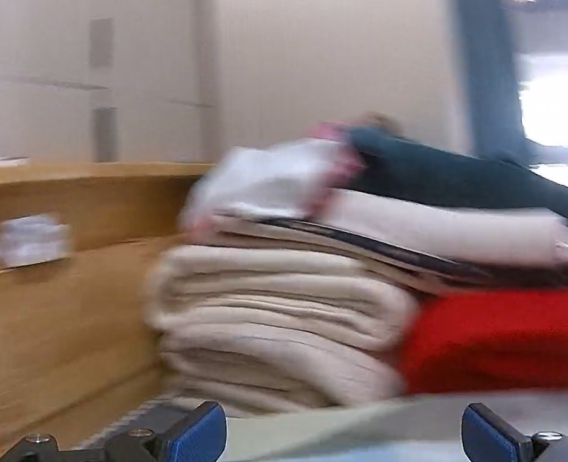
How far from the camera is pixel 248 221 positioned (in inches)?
37.56

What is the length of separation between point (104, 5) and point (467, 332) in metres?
1.237

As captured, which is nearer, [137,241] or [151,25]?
[137,241]

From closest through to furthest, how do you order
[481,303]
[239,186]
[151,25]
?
[481,303] → [239,186] → [151,25]

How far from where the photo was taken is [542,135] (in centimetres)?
186.3

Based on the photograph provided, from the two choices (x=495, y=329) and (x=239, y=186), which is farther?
(x=239, y=186)

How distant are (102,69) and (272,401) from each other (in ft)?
3.133

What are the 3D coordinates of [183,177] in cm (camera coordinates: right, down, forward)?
(-28.7, -15.5, 130.0)

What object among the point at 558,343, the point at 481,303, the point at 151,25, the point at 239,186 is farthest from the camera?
the point at 151,25

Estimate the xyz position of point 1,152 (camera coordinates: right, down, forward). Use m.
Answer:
(-0.629, -0.194, 0.885)

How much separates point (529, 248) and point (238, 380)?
62.8 centimetres

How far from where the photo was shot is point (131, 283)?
1.055m

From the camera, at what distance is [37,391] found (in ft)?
2.591

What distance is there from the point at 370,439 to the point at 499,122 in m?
1.415

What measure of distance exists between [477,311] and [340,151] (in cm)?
44.6

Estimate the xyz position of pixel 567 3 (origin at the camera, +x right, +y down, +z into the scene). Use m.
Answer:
(1.273, -1.147, 1.718)

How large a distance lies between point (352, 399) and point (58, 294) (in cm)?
62.0

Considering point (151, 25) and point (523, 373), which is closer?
point (523, 373)

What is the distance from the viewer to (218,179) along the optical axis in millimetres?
1153

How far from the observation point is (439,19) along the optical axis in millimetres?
1201

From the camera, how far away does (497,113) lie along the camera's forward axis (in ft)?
5.425

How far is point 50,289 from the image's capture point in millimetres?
856

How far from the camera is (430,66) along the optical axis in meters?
1.226
